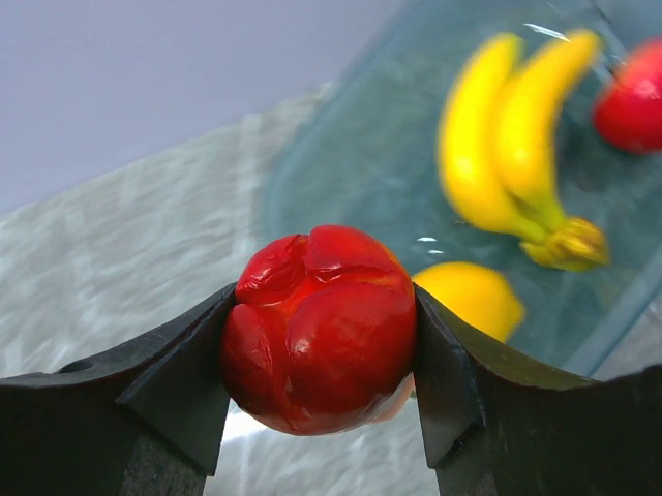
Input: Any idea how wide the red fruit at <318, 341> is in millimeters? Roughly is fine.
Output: 56
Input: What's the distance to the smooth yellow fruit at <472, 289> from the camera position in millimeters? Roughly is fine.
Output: 269
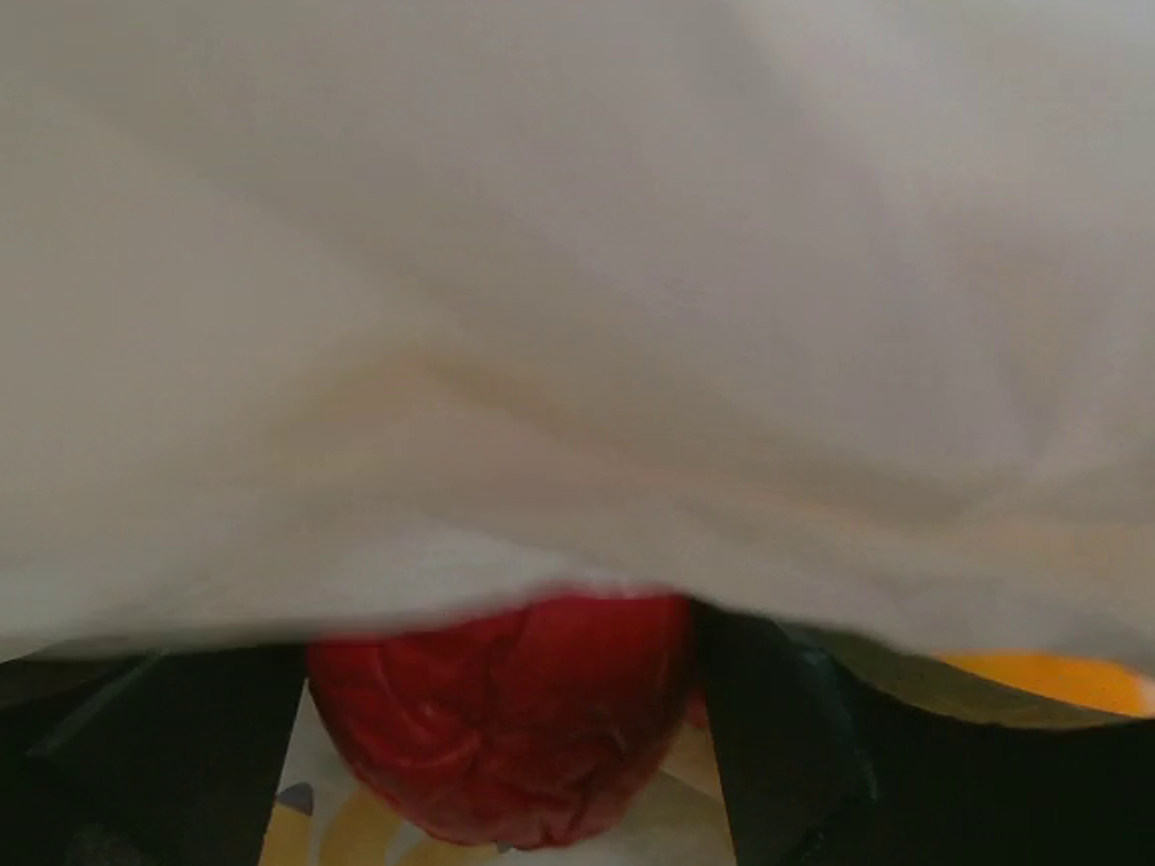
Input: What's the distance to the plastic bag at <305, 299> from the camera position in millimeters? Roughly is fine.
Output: 162
